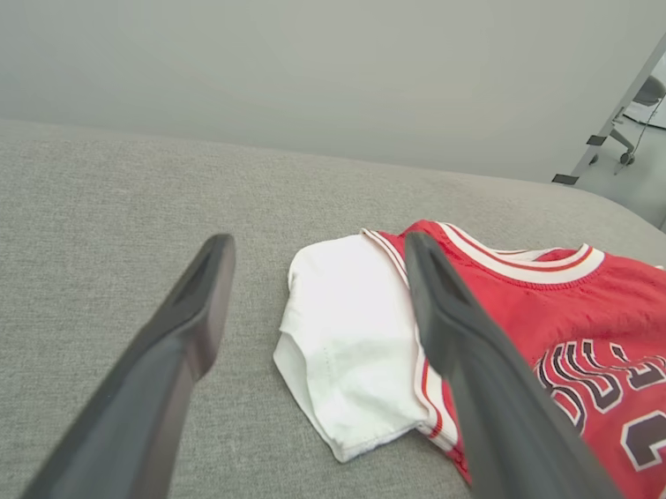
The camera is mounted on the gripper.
the surface at [453, 73] rearward offset from the surface at [99, 221] ... 42.0 centimetres
lens-to-surface at [612, 325] distance ... 31.9 centimetres
3D distance between the surface at [99, 221] and the surface at [347, 311] ... 17.0 centimetres
the surface at [555, 205] z distance from camera ... 57.0 centimetres
depth of the surface at [138, 59] ... 55.0 centimetres
range to the surface at [347, 311] ... 25.8 centimetres
the surface at [385, 247] camera depth ... 31.6 centimetres
true distance the surface at [385, 247] to the surface at [453, 73] ... 49.5 centimetres
